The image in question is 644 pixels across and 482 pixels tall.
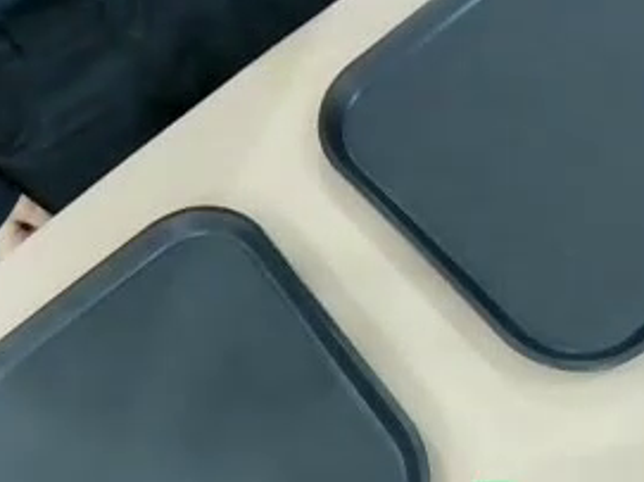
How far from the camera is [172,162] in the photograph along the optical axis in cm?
59.1

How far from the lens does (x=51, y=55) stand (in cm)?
59.1

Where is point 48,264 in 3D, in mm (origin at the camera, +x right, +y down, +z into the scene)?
(-190, 16, 580)

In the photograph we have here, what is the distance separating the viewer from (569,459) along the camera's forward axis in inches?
17.20

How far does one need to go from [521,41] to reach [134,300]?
0.31 metres

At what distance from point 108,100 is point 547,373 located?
37.7 centimetres

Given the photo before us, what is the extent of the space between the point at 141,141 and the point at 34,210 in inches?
4.83

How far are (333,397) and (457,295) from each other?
3.64 inches

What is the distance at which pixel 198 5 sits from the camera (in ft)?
2.04

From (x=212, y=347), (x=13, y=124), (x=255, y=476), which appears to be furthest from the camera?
(x=13, y=124)

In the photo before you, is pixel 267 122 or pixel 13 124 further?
pixel 13 124

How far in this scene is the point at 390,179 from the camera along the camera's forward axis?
1.758ft

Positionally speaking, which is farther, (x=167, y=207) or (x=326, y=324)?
(x=167, y=207)

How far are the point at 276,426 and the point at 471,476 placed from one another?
11.4cm

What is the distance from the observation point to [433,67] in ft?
1.85

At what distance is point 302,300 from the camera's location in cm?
50.5

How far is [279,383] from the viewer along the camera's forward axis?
494 millimetres

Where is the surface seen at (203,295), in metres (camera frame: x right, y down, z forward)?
(-0.074, 0.034, 0.534)

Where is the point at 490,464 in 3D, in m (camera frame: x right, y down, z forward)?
(0.092, 0.118, 0.446)

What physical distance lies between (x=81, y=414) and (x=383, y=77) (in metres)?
0.30

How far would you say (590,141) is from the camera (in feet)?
1.68

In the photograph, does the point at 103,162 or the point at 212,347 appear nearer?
the point at 212,347

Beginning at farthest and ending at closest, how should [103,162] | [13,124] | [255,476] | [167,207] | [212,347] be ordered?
[103,162]
[13,124]
[167,207]
[212,347]
[255,476]
